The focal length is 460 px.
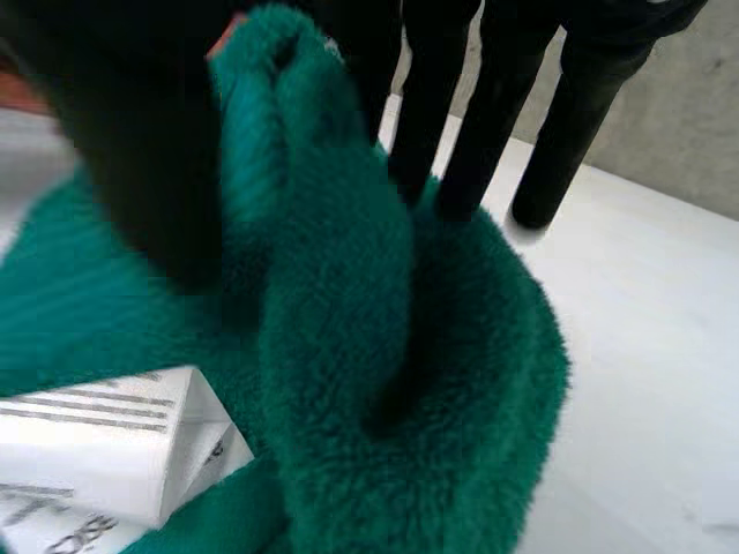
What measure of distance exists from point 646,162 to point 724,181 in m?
0.09

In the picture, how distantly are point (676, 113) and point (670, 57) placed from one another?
0.07 metres

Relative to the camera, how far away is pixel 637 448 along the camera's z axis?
186 mm

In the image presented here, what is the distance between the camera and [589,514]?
0.16m

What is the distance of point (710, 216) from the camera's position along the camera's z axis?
53.1cm

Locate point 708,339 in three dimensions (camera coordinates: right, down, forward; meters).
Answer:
(0.207, 0.040, 0.271)

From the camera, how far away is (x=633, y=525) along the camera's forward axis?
0.16 metres

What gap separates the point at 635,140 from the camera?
23.05 inches

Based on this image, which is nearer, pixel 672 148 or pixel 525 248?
pixel 525 248

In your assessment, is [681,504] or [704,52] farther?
[704,52]

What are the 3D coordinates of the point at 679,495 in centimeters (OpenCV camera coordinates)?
(11.8, 8.4, 17.0)

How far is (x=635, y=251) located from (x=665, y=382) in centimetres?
17.7

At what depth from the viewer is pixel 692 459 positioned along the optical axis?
18.7 centimetres

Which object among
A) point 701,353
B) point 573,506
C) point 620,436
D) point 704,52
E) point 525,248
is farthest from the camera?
point 704,52

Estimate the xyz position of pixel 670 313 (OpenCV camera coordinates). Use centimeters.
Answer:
(19.6, 2.6, 29.0)

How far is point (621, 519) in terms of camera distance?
0.16 metres

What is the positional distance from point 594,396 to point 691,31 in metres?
0.53

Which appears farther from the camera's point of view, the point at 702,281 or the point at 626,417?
the point at 702,281

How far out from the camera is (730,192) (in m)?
0.54

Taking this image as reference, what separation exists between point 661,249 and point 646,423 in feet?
0.80

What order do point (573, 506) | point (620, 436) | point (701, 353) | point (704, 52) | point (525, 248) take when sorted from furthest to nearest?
point (704, 52) → point (525, 248) → point (701, 353) → point (620, 436) → point (573, 506)

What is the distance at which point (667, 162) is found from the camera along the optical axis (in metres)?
0.57

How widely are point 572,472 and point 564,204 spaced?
0.32 meters
